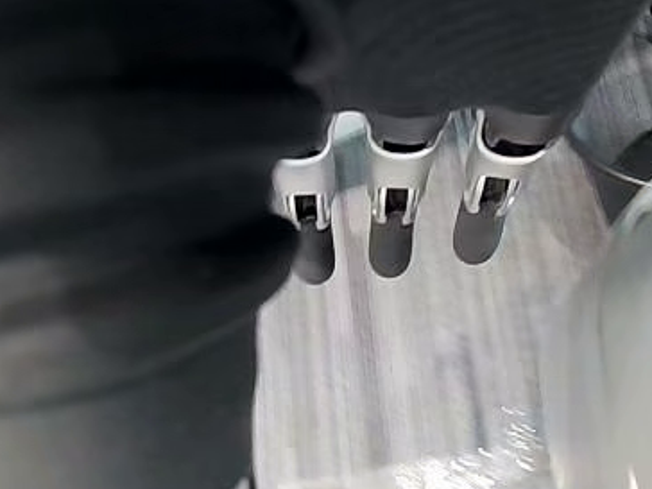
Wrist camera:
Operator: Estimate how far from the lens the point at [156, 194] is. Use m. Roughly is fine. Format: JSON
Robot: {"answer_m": 0.05}
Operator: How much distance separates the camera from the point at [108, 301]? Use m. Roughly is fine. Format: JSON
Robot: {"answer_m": 0.05}
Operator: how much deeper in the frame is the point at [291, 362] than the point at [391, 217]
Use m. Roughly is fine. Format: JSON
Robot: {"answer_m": 0.59}
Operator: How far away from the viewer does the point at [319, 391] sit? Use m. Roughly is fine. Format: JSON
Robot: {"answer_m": 0.70}
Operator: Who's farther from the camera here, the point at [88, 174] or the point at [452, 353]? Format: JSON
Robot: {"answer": "point at [452, 353]"}
